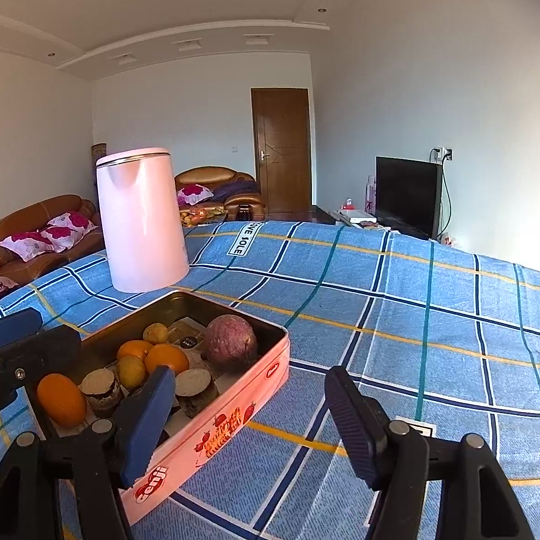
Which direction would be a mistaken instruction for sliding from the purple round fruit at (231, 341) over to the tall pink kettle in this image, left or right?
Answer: right
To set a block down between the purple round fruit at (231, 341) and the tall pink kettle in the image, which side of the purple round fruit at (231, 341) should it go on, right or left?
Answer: left
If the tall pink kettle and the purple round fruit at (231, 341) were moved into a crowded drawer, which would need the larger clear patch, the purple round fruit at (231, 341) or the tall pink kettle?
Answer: the tall pink kettle
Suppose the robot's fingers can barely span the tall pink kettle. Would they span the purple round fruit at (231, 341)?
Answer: yes
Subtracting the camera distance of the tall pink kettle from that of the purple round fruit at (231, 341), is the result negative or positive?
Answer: negative
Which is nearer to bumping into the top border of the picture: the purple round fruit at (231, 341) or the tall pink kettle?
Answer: the tall pink kettle
